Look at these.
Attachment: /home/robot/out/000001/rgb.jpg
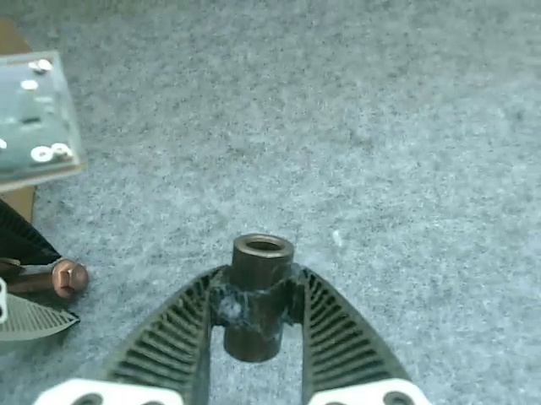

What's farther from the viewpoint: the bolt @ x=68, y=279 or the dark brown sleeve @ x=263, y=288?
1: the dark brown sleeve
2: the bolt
2
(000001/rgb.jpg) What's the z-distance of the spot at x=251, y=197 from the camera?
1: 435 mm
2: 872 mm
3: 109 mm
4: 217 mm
4
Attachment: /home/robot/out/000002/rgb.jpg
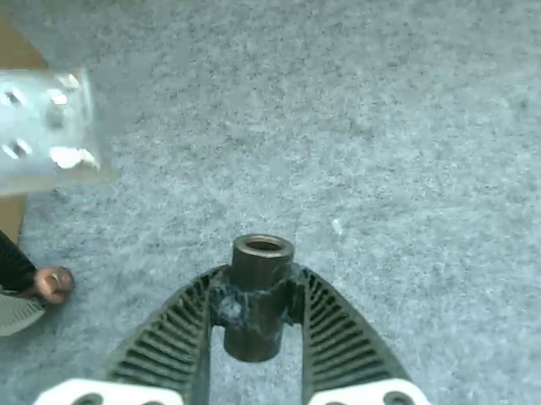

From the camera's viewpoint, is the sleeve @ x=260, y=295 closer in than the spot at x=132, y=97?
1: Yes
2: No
1
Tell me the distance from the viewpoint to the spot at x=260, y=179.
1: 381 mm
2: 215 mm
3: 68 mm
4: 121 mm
2
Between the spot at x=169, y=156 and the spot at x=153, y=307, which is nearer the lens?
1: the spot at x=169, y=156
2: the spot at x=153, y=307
2
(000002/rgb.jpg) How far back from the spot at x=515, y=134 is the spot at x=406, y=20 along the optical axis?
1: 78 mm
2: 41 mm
2
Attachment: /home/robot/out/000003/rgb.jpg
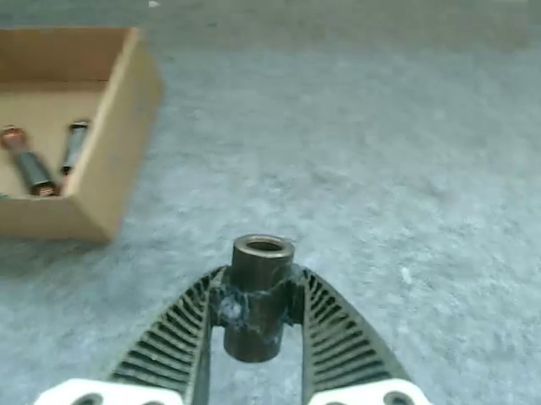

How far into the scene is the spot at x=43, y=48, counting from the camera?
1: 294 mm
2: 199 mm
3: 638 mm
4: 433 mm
1
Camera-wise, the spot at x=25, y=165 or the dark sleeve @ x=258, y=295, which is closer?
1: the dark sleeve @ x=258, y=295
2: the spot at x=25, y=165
1
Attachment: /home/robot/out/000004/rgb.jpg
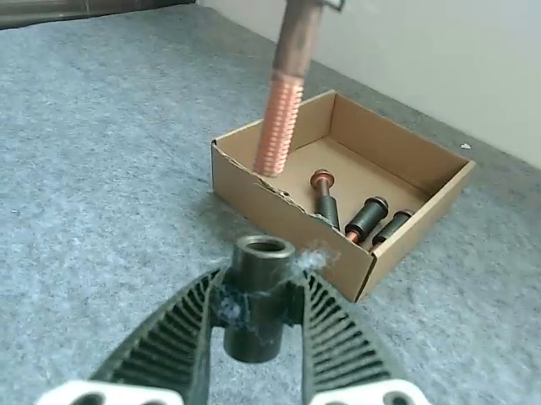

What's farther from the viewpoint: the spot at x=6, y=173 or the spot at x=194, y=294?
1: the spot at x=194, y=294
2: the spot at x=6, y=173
2
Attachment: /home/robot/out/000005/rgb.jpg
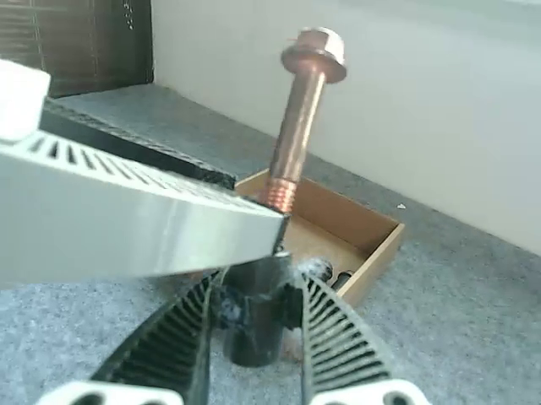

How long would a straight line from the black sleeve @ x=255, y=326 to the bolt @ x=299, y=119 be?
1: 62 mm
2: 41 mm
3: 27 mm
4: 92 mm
1
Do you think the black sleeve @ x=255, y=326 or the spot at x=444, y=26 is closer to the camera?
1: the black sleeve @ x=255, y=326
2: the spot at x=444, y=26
1
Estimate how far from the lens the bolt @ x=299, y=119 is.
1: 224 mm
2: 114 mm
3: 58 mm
2
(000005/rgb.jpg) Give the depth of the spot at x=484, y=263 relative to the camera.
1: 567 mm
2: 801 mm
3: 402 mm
3
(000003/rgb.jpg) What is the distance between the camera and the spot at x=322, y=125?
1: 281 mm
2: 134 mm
1
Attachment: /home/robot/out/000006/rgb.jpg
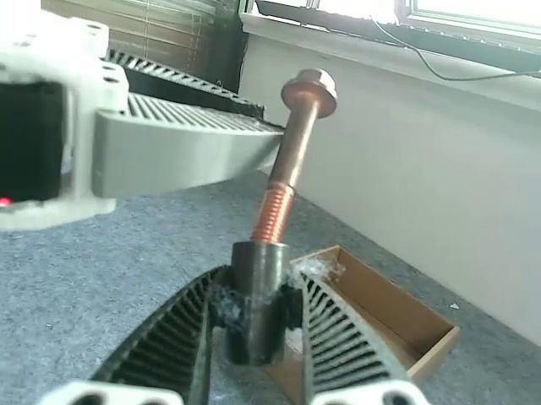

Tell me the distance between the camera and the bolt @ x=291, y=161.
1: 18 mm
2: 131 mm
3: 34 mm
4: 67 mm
2
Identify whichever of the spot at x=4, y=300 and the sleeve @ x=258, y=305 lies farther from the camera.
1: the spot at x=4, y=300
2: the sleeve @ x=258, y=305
1
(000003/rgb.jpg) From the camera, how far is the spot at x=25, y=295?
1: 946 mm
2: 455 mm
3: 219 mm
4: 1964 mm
3
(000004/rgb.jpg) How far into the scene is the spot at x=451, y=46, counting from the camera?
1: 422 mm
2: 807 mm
1
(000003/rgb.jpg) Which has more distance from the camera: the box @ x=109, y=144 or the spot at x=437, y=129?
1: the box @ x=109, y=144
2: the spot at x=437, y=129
2
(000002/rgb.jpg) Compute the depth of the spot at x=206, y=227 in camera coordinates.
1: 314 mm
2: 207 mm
2
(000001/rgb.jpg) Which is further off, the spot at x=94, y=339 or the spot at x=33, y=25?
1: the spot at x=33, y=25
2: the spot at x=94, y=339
1
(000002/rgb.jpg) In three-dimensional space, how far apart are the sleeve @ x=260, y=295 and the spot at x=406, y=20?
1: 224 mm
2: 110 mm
1
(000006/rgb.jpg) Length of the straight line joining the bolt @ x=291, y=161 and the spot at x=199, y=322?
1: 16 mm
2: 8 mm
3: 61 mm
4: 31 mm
3
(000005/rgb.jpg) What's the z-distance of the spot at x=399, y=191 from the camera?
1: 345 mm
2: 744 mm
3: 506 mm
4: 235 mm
3
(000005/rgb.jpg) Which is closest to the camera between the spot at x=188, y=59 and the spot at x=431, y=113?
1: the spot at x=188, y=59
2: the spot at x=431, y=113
2
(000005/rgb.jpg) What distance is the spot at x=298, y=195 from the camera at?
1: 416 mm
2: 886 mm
1
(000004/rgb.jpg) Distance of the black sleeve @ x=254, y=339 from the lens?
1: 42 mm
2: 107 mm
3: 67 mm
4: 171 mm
2
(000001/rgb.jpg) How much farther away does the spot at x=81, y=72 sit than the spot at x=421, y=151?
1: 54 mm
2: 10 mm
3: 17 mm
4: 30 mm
1
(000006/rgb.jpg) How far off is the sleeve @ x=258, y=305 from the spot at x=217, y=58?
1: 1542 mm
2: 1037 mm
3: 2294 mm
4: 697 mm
4
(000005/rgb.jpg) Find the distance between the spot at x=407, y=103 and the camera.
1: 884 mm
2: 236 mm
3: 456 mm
3
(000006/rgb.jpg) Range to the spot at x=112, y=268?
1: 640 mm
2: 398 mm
2
